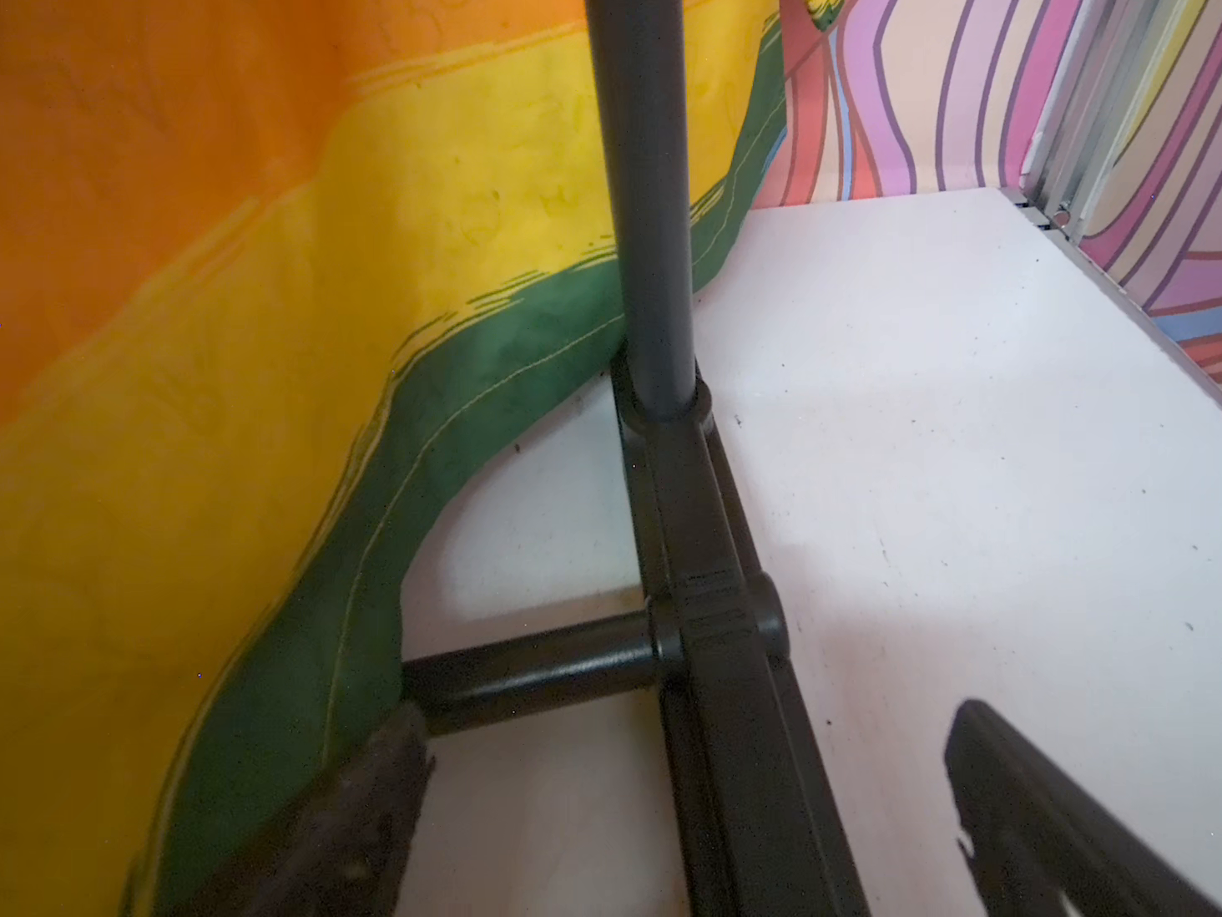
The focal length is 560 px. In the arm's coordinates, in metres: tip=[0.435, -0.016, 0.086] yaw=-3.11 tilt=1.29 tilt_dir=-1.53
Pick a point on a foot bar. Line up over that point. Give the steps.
Foot bar: at (689, 784)
Going straight down, the gripper lands at: (694, 817)
Error right in the picture ≈ -0.002 m
Error up in the picture ≈ 0.006 m
Picture right, in the arm's axes = (cos(yaw), sin(yaw)) = (cos(-3.11), sin(-3.11)) = (-1.000, -0.032)
Picture up, in the arm's axes = (-sin(yaw), cos(yaw)) = (0.032, -1.000)
Move = error right × picture right + error up × picture up = -0.002 × (-1.000, -0.032) + 0.006 × (0.032, -1.000) = (0.002, -0.006) m
Goal = tip + move = (0.435, -0.016) + (0.002, -0.006) = (0.437, -0.022) m
Length of the move = √(0.002² + (-0.006)²) = 0.006 m
Lined up to begin with (within 0.02 m)? 0.006 < 0.02, so yes
